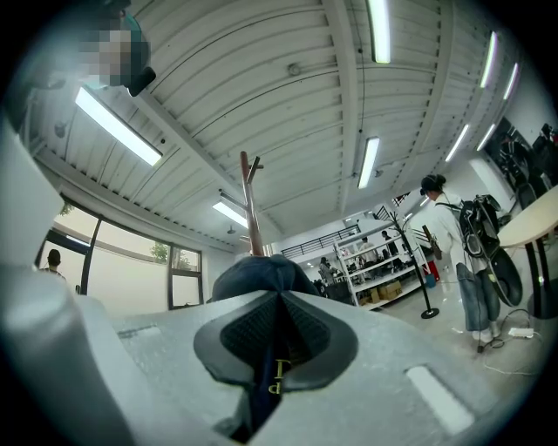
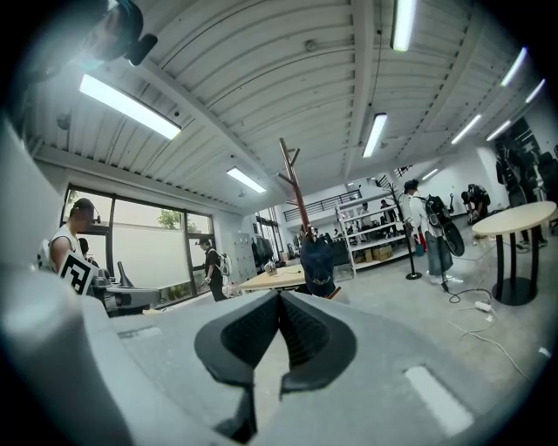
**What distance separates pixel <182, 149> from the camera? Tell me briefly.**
Depth: 1.60 metres.

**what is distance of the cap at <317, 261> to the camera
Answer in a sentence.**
The cap at <317, 261> sits about 0.47 metres away.

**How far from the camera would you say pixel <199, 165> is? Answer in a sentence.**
Pixel <199, 165> sits about 2.05 metres away.

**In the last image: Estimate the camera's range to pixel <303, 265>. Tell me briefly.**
Roughly 0.52 metres from the viewpoint.

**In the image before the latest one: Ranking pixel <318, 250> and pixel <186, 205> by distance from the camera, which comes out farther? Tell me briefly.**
Pixel <318, 250>, by depth.

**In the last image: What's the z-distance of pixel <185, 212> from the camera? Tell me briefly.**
Close to 2.87 metres.

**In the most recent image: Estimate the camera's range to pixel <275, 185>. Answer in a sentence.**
That's 3.29 metres.

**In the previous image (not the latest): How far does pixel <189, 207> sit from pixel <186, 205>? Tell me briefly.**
Looks like 0.10 metres.

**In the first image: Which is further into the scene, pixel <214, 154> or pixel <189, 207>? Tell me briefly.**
Pixel <189, 207>, I'd say.

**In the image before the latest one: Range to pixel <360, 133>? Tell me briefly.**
Somewhere near 1.62 metres.

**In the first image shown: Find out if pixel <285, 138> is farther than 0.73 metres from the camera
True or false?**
true

